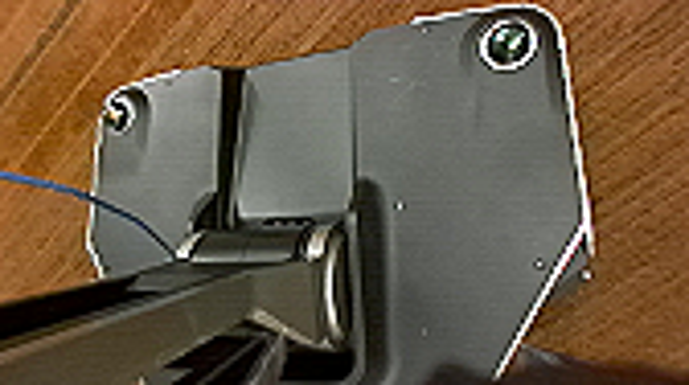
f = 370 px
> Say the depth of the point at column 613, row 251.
562 mm
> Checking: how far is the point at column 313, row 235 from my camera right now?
351 mm
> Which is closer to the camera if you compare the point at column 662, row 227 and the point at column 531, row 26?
The point at column 531, row 26
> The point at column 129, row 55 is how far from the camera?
845 mm
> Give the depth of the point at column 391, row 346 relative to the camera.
382 mm
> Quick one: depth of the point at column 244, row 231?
378 mm
